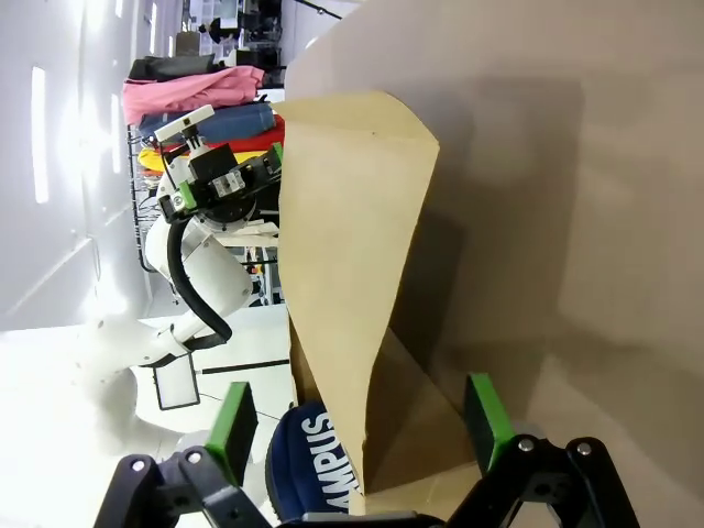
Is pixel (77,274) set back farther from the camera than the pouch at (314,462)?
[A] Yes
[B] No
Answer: [A]
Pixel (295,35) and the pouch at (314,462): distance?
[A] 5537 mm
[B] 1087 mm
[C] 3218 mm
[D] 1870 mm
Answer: [A]
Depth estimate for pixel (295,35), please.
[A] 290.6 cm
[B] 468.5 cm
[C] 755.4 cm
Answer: [B]
